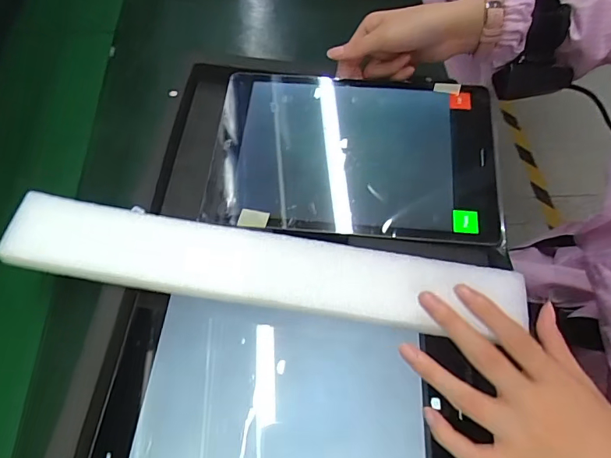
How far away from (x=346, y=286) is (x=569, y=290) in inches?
11.19

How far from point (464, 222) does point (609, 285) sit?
109 mm

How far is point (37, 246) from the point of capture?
0.324 m

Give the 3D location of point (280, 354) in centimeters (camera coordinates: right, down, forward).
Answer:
(-1.8, 9.2, 33.5)

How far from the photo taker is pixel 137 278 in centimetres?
32.8

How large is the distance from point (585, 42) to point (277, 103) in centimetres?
27.2

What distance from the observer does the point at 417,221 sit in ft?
1.211

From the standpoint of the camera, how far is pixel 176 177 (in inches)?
17.09

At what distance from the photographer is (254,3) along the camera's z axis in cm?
58.6

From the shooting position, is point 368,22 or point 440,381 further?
point 368,22

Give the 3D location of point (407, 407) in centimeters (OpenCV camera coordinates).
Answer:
(7.2, 12.6, 32.2)

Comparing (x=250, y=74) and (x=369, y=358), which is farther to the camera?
(x=250, y=74)

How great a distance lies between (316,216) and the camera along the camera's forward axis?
37.9 cm

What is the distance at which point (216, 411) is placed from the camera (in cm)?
31.9

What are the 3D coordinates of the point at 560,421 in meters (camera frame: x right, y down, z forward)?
(0.149, 0.112, 0.262)

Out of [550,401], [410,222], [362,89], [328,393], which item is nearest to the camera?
[550,401]

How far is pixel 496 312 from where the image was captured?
0.895 feet

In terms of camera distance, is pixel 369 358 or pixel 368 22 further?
pixel 368 22

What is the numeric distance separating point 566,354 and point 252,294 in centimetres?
21.7

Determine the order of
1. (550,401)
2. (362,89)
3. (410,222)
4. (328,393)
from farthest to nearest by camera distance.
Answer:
1. (362,89)
2. (410,222)
3. (328,393)
4. (550,401)

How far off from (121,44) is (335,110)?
0.965 feet

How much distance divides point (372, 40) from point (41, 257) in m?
0.318

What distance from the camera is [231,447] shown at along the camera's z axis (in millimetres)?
309
